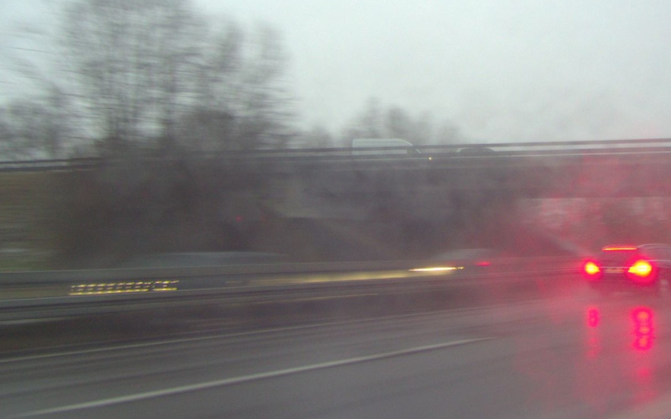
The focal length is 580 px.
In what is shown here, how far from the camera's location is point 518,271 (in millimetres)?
17255

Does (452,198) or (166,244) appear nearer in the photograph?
(166,244)

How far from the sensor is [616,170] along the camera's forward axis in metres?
37.0

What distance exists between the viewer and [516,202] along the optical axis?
56.6 m

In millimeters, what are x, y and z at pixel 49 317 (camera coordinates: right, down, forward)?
(-4694, 1712, 9957)

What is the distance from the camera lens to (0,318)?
363 inches

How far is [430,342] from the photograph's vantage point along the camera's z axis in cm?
846

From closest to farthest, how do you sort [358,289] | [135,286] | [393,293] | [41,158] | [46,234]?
[135,286] < [358,289] < [393,293] < [46,234] < [41,158]

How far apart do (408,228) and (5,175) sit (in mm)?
28051

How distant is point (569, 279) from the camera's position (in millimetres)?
15124

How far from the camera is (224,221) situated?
3482 cm

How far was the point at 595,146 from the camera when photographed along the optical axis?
121 ft

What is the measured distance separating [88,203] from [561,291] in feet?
70.6

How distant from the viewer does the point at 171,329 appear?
1049 cm

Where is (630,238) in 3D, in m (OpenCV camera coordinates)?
(7.47, 0.71, 14.28)

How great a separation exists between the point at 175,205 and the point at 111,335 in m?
22.0

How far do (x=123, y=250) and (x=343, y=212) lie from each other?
17.0 m

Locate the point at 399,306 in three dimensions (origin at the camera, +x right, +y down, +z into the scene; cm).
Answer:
(154, 221, 1365)

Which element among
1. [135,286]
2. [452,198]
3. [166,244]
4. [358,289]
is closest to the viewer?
[135,286]

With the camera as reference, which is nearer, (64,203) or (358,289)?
(358,289)

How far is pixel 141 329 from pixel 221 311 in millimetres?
2001

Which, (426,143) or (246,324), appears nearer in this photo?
(246,324)

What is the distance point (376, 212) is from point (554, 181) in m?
13.5
